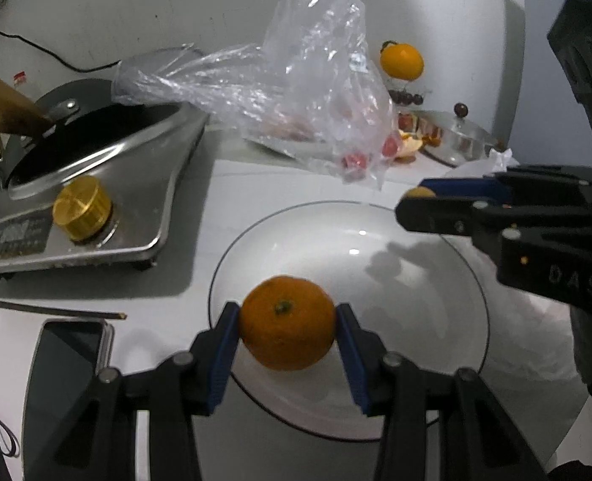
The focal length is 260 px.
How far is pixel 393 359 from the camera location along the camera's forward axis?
7.3cm

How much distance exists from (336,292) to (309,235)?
0.052 metres

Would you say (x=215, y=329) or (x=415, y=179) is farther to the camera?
(x=415, y=179)

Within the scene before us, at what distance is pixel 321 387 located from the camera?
0.406 ft

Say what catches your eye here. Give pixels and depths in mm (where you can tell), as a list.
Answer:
- white plate (415, 311): 162 mm
- phone (66, 361)

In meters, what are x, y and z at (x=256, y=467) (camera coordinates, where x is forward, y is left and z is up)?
(0.092, 0.019, -0.114)

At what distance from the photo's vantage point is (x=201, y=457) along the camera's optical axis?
9.3 centimetres

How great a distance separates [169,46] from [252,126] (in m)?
0.339

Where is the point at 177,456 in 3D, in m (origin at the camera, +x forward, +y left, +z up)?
(0.037, 0.025, -0.047)

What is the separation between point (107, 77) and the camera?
14.17 inches

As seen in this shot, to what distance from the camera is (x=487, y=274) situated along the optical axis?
0.193m

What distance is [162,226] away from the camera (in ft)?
0.433

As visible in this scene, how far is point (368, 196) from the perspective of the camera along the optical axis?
286mm

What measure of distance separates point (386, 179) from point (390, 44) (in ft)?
1.245

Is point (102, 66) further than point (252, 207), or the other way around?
point (102, 66)

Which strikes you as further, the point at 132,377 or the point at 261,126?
the point at 261,126

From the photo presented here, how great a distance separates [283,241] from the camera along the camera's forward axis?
19.5 centimetres

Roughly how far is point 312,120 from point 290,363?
27.7 centimetres
